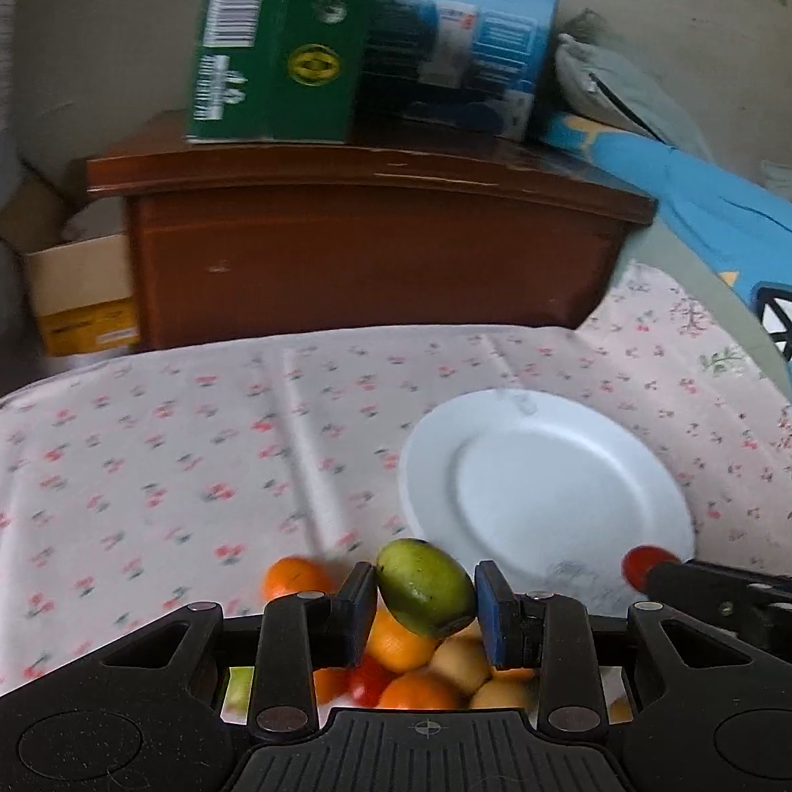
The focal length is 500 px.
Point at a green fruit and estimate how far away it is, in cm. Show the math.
Pixel: (427, 590)
Endpoints: (391, 542), (456, 631)
Apparent span = sqrt((456 - 391)**2 + (631 - 542)**2) = 110 px
Real span ~ 3.4 cm
Distance from the camera = focal length * real span / apparent span = 500 * 3.4 / 110 = 15.5 cm
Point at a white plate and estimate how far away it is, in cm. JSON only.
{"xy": [537, 485], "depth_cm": 32.7}
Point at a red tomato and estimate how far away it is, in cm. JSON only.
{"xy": [367, 680], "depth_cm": 20.2}
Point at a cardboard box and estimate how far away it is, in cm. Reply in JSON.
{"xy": [278, 59], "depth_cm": 23.4}
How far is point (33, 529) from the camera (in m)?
0.224
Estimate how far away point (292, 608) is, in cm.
9.5
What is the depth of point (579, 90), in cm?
43.1
